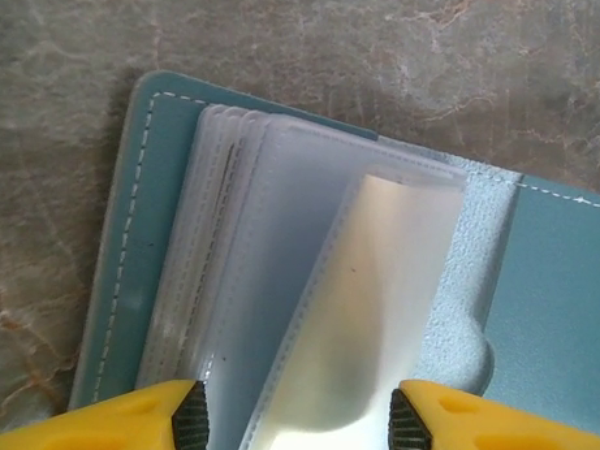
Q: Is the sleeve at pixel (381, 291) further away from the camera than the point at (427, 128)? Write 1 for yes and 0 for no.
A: 0
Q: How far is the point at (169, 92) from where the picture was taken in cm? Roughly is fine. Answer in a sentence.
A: The scene depth at the point at (169, 92) is 9 centimetres.
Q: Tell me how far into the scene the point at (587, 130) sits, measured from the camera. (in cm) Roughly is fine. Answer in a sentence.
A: The z-distance from the camera to the point at (587, 130) is 18 centimetres.
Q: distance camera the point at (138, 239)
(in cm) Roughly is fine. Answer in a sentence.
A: The range from the camera to the point at (138, 239) is 9 centimetres.
